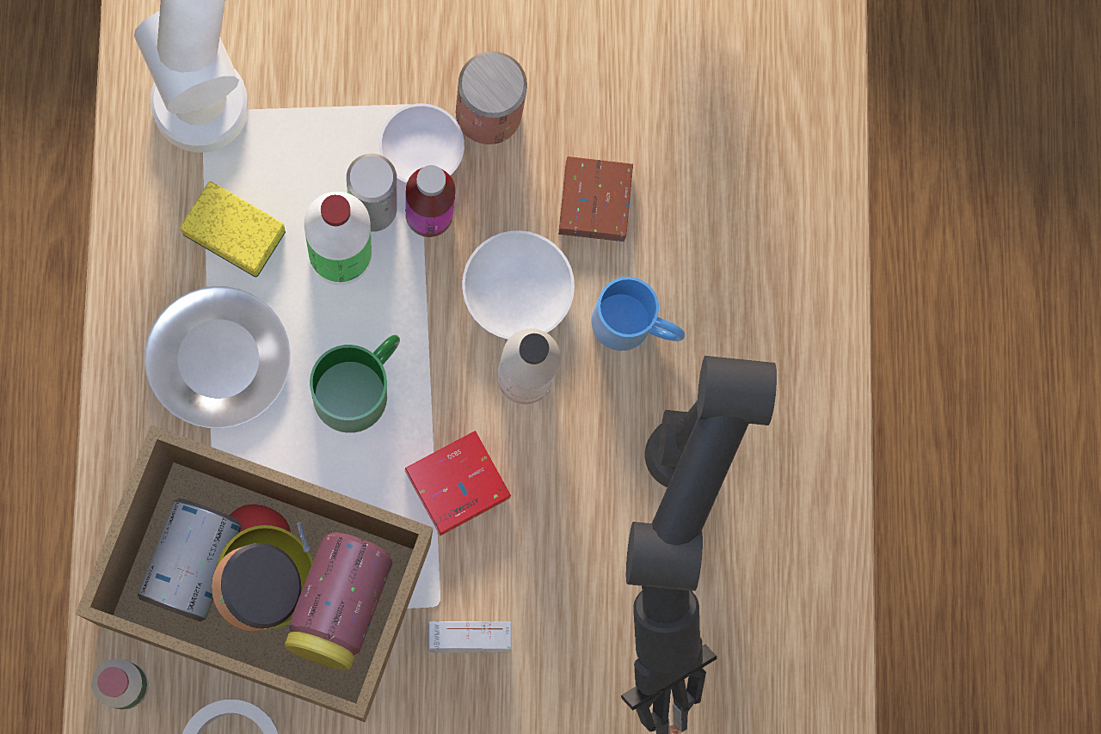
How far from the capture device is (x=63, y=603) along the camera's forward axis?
295.7 centimetres

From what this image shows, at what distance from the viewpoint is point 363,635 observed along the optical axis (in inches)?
86.09

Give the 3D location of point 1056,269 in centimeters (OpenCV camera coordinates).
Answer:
(71.8, -13.9, 313.7)

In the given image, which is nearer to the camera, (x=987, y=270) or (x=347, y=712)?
(x=347, y=712)

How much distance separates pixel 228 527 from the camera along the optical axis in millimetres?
2244

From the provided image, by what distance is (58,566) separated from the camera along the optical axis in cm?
296.5

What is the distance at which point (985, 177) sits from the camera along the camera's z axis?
3155 millimetres

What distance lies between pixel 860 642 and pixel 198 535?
72.0cm

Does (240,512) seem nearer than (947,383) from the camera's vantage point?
Yes

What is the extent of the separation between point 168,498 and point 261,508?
0.12 m

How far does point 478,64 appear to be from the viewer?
93.02 inches

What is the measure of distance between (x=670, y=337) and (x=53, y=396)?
39.70 inches

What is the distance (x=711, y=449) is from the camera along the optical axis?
199.6 centimetres

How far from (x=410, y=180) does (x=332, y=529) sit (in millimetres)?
382

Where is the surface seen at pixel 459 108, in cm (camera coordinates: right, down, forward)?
(-9.9, -28.1, 240.1)

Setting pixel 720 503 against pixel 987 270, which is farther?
pixel 987 270

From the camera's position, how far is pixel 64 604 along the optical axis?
2.96 meters

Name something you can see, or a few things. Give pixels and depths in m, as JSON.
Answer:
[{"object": "can", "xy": [490, 97], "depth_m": 2.357}, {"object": "bottle", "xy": [119, 684], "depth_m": 2.225}]
